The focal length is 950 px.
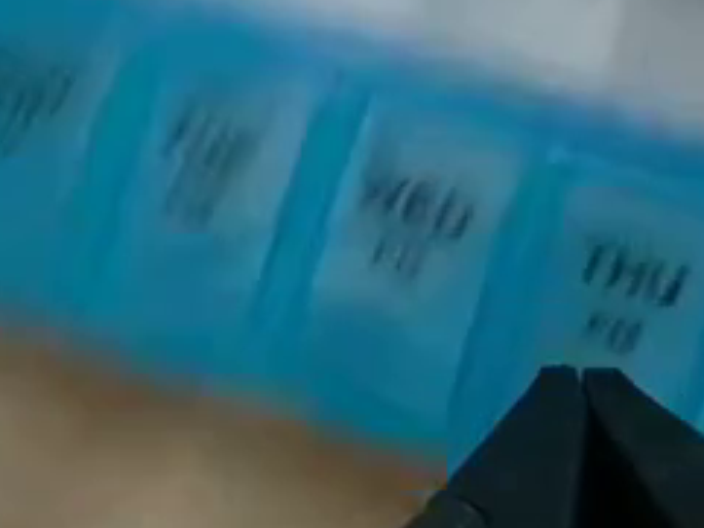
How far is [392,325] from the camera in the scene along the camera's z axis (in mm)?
113

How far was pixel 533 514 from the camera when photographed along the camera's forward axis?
0.070 m

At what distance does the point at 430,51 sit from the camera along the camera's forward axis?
113mm

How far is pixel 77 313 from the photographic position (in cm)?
12.1

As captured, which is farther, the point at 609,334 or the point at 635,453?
the point at 609,334

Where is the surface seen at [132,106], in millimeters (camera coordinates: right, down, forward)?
(-26, -19, 122)

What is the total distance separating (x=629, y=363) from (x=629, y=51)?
3.7 centimetres

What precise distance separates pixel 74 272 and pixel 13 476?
0.025 metres

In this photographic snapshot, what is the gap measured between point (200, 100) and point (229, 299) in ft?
0.081

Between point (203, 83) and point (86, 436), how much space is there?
4.5cm

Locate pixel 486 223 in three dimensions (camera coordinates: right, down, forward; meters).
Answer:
(0.016, -0.005, 0.110)

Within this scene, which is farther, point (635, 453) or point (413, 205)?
point (413, 205)

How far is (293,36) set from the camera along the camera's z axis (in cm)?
11.7

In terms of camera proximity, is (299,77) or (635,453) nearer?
(635,453)

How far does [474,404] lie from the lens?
11.1 centimetres

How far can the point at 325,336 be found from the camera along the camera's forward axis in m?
0.115

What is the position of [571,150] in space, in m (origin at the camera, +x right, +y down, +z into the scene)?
(0.026, -0.013, 0.108)

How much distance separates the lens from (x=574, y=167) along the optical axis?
0.354ft

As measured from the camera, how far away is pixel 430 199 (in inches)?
4.42

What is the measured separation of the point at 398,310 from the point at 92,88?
0.156 feet
